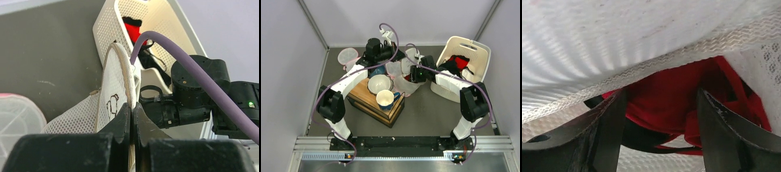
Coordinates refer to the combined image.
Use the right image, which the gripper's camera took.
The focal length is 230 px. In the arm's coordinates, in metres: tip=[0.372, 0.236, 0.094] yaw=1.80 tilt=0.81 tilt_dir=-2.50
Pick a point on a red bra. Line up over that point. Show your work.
Red bra: pixel (673, 90)
Going straight down, the gripper lands at: (664, 92)
Error right in the picture ≈ 0.005 m
Error up in the picture ≈ 0.001 m
Picture right, in the arm's axes = (cos(yaw), sin(yaw)) = (cos(1.80), sin(1.80)) = (-0.227, 0.974)
Picture up, in the arm's axes = (-sin(yaw), cos(yaw)) = (-0.974, -0.227)
Move = error right · picture right + error up · picture up = 0.005 · (-0.227, 0.974) + 0.001 · (-0.974, -0.227) = (-0.002, 0.005) m
Target = tip + move = (0.372, 0.236) + (-0.002, 0.005) = (0.370, 0.241) m
Length of the move = √((-0.002)² + 0.005²) = 0.005 m
Lined up before the move (within 0.02 m)? 0.005 < 0.02, so yes
